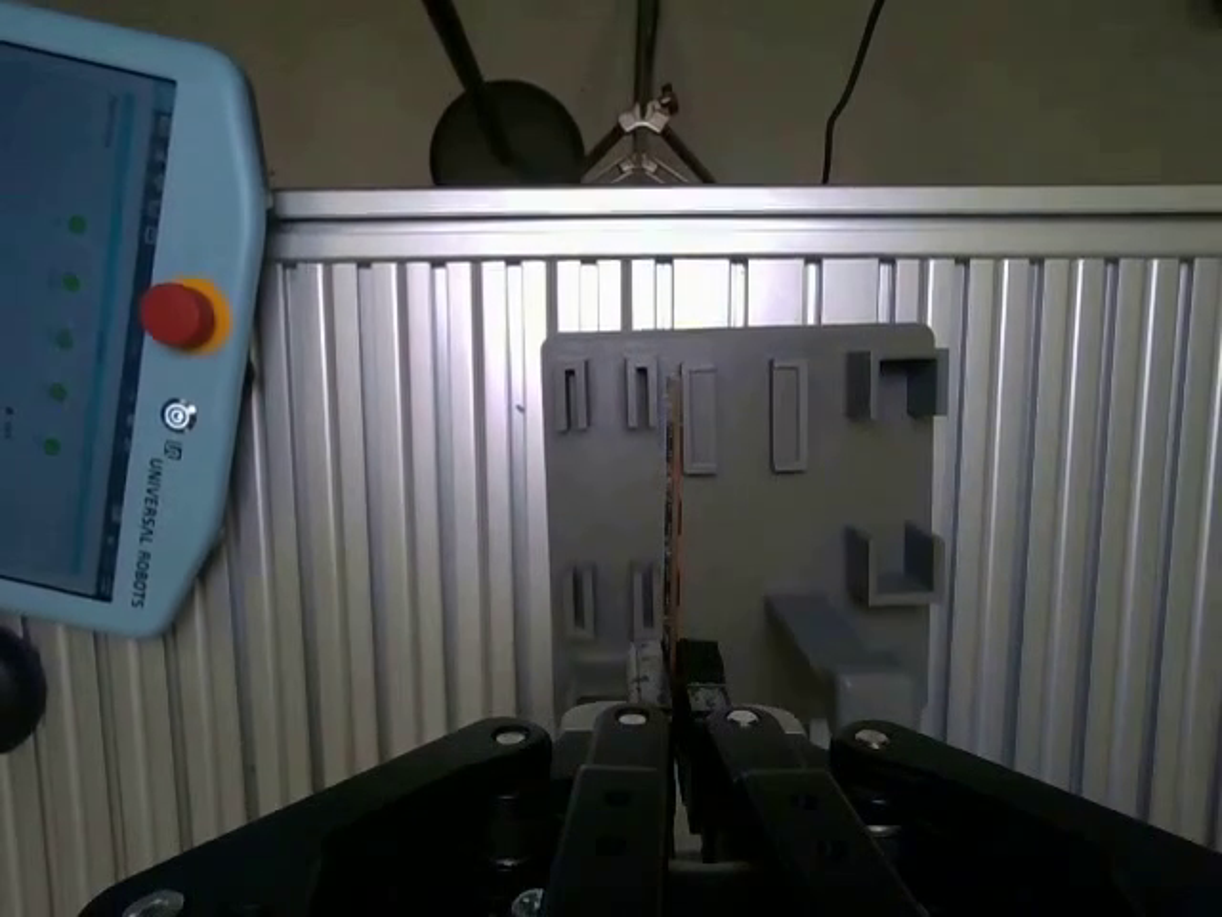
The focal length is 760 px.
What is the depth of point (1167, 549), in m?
0.412
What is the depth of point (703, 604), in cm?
41.1
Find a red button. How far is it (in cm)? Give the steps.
Pixel: (176, 314)
Edges: (177, 283), (177, 348)
Size in the image = 348 − 283 = 65 px
Physical size ≈ 2.9 cm
Distance from the camera = focal length × physical size ÷ size in the image = 760 × 2.9 ÷ 65 = 33.9 cm
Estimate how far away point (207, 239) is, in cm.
35.5
